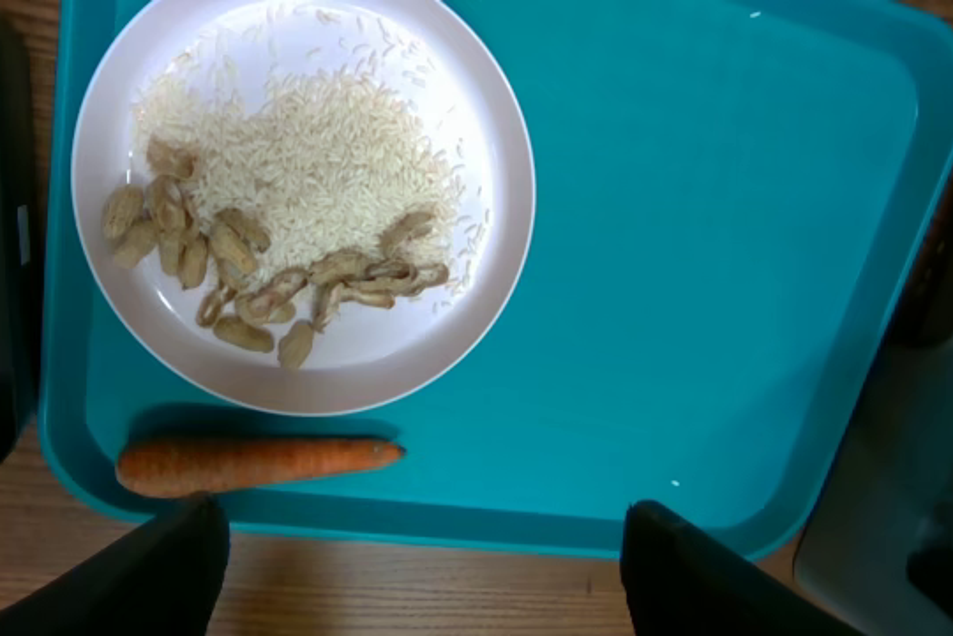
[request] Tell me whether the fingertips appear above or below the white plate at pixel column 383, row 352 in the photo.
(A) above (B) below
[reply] (B)
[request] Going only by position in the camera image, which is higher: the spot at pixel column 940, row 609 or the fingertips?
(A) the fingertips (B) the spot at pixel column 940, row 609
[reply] (A)
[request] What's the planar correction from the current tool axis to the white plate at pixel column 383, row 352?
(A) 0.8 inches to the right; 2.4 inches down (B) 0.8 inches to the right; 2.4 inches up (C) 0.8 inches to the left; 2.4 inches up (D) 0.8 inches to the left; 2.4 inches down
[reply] (D)
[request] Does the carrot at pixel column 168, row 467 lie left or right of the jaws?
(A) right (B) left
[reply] (B)
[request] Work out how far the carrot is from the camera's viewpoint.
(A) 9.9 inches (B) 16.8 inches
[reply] (A)
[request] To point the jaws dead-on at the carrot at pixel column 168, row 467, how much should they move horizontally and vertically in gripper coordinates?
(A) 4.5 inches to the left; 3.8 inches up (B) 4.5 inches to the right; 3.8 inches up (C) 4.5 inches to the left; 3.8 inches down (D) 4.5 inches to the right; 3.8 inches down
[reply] (C)
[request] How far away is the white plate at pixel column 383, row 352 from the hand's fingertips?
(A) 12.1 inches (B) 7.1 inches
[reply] (B)
